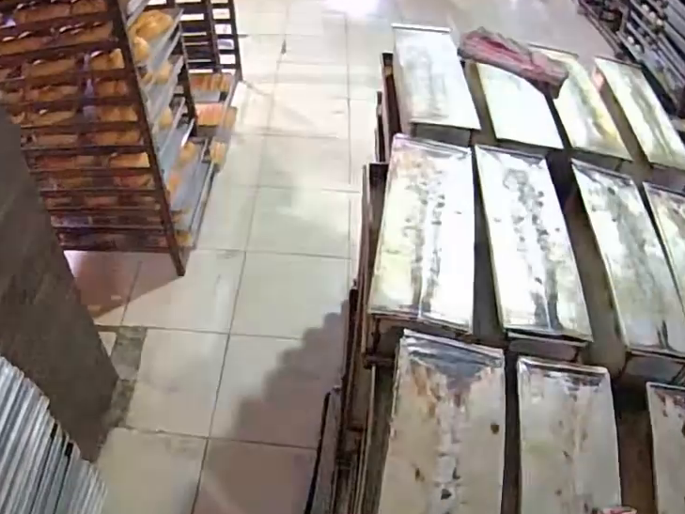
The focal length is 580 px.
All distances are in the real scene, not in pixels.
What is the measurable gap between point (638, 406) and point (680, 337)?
148 millimetres

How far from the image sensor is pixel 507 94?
3.768ft

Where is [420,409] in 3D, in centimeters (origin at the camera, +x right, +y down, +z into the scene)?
(9.5, 17.4, 66.0)

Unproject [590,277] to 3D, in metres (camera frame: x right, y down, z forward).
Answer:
(0.391, 0.015, 0.846)

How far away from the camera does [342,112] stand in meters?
2.827

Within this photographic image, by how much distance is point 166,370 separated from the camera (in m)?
1.842

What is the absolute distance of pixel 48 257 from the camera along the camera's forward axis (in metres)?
1.208

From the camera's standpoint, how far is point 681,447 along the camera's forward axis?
654 millimetres

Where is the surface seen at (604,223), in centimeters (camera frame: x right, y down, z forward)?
(46.1, -7.5, 93.8)

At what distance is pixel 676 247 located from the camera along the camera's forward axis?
896 millimetres

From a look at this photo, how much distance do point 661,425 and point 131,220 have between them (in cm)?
188.0

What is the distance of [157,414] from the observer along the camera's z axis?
5.582 feet

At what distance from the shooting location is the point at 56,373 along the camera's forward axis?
1283 mm

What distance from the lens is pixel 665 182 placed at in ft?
3.427
